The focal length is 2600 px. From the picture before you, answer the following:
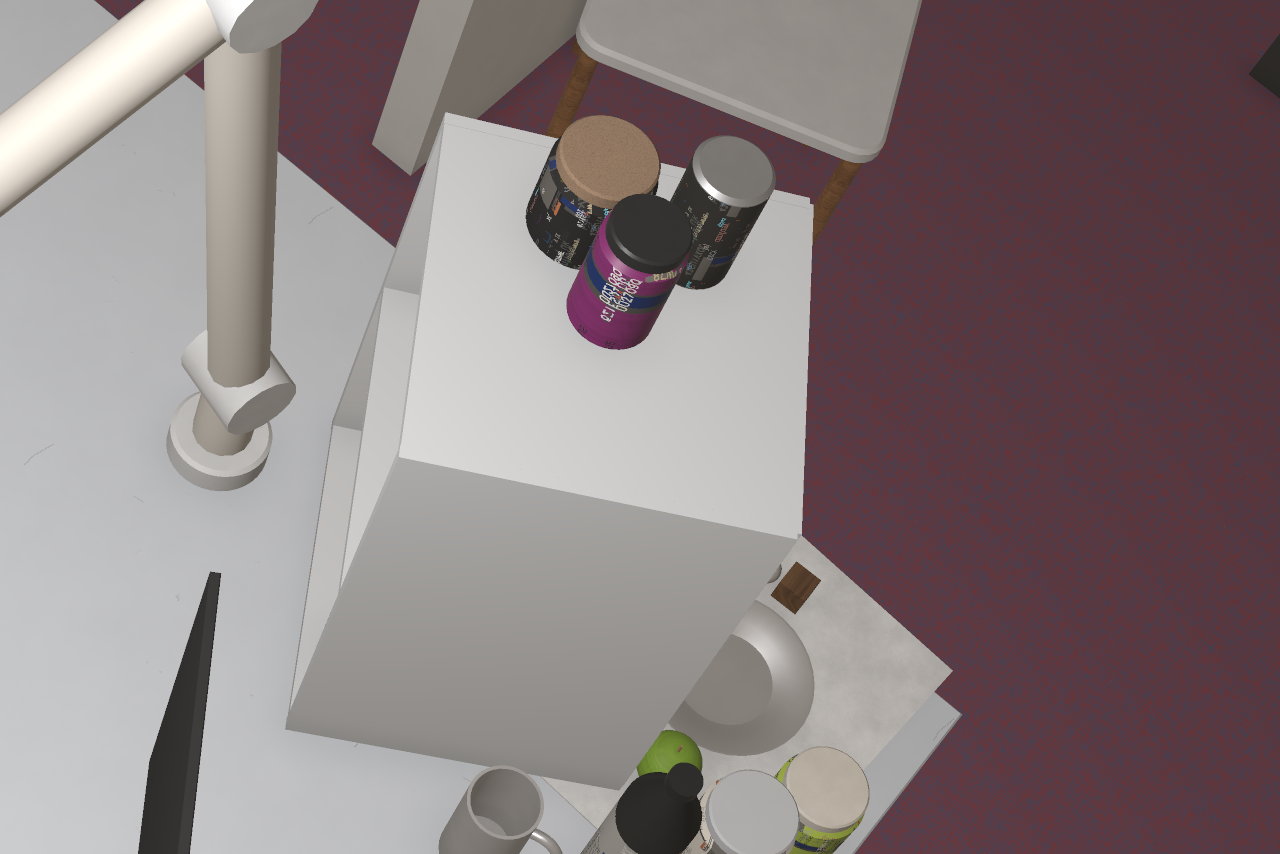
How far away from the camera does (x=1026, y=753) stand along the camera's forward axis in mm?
3605

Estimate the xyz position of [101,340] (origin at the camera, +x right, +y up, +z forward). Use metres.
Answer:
(-0.505, 0.081, 2.438)

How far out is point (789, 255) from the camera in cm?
209.0

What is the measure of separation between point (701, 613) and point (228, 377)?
0.486m

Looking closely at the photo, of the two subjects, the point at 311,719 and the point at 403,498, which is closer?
the point at 403,498

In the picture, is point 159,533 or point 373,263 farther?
point 373,263

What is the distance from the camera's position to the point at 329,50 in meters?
3.884

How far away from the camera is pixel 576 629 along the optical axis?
209.6cm

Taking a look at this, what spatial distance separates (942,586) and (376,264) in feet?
4.548

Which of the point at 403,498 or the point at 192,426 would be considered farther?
the point at 192,426

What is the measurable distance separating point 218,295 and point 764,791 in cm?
63.3

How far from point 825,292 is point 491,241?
1.947m

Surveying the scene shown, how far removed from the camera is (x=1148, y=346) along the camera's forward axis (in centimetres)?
404.7

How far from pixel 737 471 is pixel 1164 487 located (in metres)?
2.073

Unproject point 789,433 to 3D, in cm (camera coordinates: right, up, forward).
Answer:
(11.5, -0.5, 200.1)

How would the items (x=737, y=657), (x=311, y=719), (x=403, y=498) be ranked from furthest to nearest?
(x=737, y=657), (x=311, y=719), (x=403, y=498)

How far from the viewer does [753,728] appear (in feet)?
7.919

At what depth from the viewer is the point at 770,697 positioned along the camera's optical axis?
2441 millimetres

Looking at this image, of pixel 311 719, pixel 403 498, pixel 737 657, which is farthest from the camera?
pixel 737 657

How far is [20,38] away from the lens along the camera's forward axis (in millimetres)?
2587

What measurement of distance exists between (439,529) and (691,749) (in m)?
0.461

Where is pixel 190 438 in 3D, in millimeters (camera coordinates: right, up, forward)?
(-410, -10, 2371)

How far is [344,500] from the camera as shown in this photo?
2.410 metres
